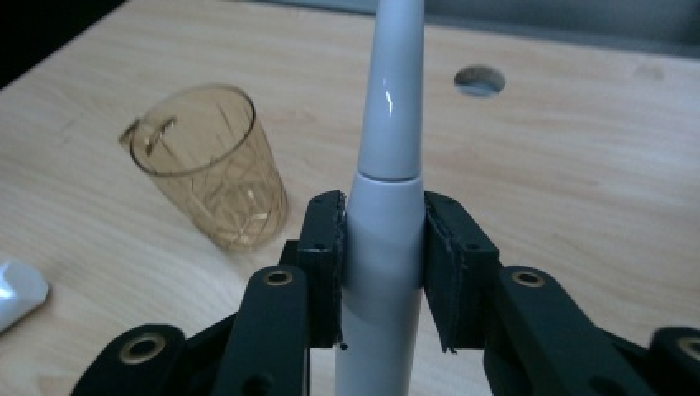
Operator: If this photo were cropped to just its right half, would most of the cup survive the crop?
Robot: No.
Operator: Suppose the image is cut down the middle and the two halves trade places. Would the cup then sit in the right-hand half?
Robot: Yes.
